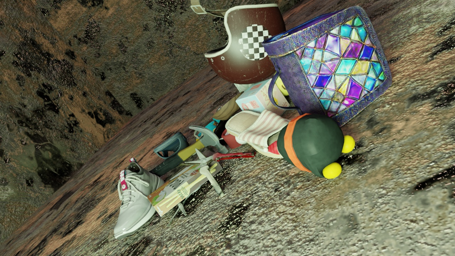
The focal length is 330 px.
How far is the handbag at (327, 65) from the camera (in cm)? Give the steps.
Opposite edges: (271, 87), (379, 40)
Real span across the view ≈ 23.5 cm
Span in the image = √((379 − 271)² + (87 − 40)²) = 118 px
Depth = focal length × real span / span in the image = 330 × 23.5 / 118 = 65.7 cm
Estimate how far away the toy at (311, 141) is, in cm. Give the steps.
Opposite edges: (289, 121), (336, 164)
Real span across the view ≈ 10.7 cm
Span in the image = √((336 − 289)² + (164 − 121)²) = 64 px
Depth = focal length × real span / span in the image = 330 × 10.7 / 64 = 55.2 cm
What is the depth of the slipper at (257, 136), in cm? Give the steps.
Opposite edges: (227, 129), (283, 157)
Real span across the view ≈ 14.6 cm
Span in the image = √((283 − 227)² + (157 − 129)²) = 63 px
Depth = focal length × real span / span in the image = 330 × 14.6 / 63 = 76.5 cm
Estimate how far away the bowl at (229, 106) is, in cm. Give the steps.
Opposite edges: (213, 118), (242, 92)
Real span across the view ≈ 11.5 cm
Span in the image = √((242 − 213)² + (118 − 92)²) = 39 px
Depth = focal length × real span / span in the image = 330 × 11.5 / 39 = 97.3 cm
